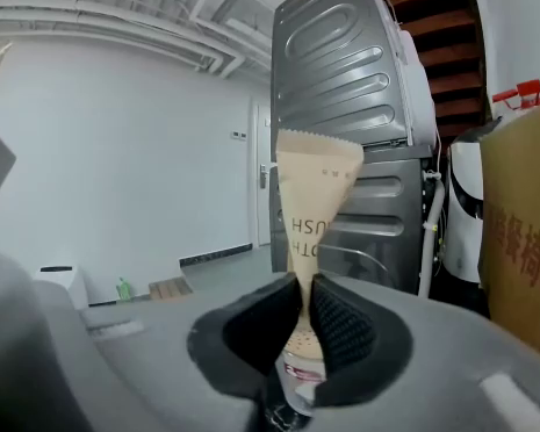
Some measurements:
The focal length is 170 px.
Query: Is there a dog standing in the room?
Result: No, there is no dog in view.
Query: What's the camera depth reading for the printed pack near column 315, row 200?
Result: 0.3 feet
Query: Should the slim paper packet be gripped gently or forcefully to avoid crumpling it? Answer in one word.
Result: Gently
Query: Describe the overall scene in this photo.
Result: A gripper with black fingers holds a slim paper packet upright in an indoor room. Behind it are a white wall, stacked grey metal-backed appliances and a door, with pipes running along the ceiling. A cardboard box with red characters stands at the right edge.
